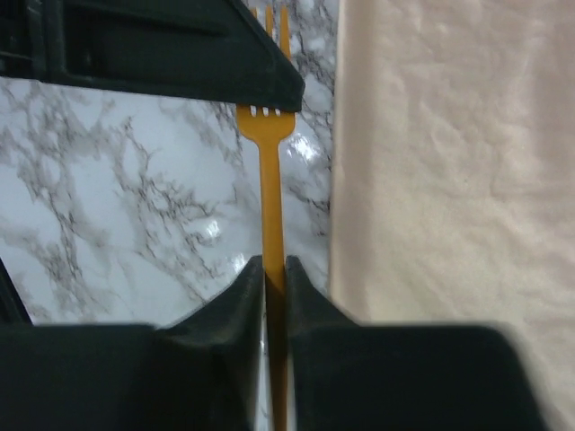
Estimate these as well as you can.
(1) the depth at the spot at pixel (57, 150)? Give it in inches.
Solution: 15.5 inches, roughly.
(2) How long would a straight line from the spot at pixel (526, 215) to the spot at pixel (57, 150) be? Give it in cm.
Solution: About 45.8 centimeters apart.
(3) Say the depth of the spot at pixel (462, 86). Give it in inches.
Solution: 10.7 inches or so.
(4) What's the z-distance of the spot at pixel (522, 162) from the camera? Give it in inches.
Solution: 9.8 inches from the camera.
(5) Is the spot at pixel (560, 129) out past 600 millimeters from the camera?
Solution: No.
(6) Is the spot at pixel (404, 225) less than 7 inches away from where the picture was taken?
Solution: No.
